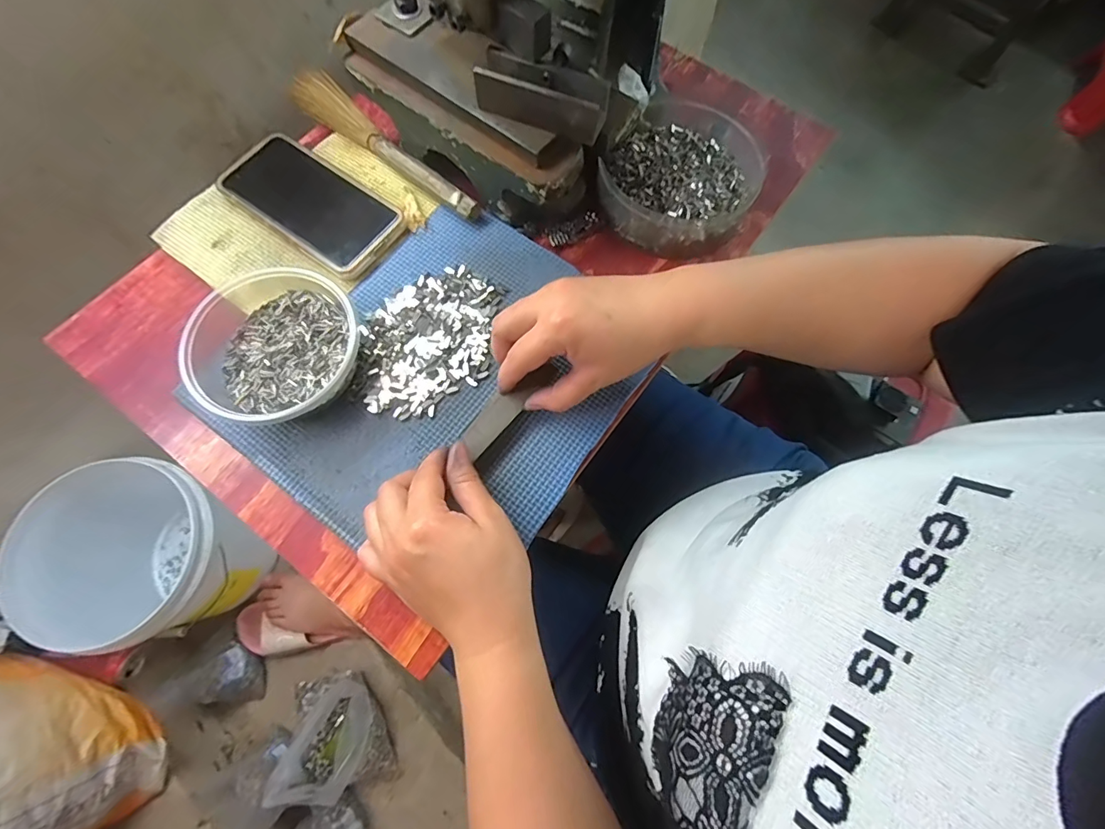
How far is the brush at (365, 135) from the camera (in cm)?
41.3
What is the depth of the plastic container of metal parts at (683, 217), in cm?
41.3
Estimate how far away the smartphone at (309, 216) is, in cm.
39.7
